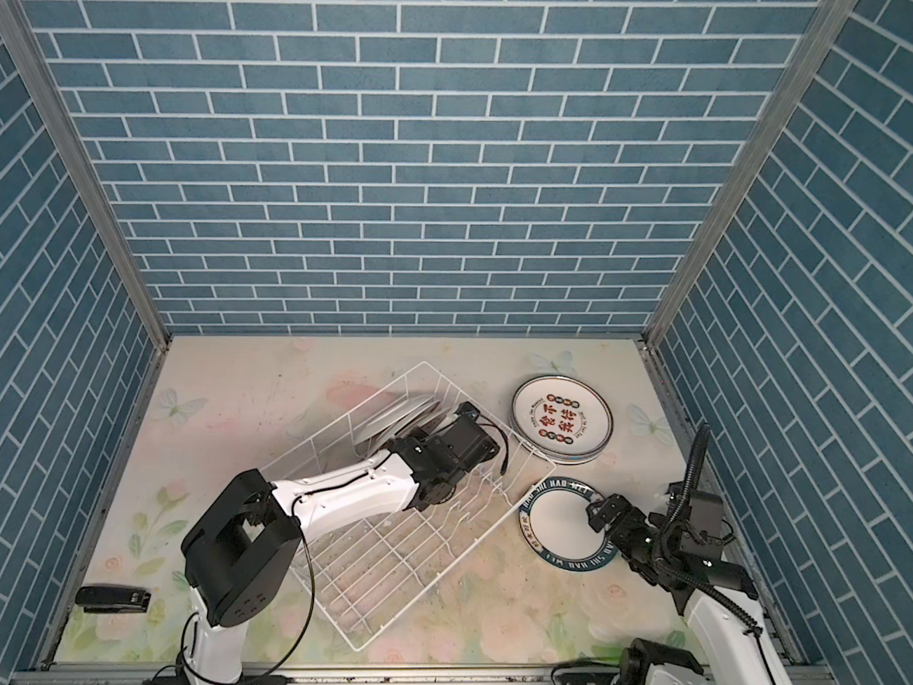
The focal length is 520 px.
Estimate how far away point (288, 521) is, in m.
0.482
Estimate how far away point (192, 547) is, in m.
0.510
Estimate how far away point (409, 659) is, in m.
0.797
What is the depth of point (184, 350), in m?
1.217
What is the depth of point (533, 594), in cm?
86.3
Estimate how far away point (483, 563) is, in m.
0.892
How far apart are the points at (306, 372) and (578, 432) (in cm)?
59.2
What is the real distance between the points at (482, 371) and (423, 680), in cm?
63.6
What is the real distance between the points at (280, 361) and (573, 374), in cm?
67.4
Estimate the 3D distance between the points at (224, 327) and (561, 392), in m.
0.797
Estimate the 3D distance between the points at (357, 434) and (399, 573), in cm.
26.3
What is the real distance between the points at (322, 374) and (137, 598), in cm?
55.7
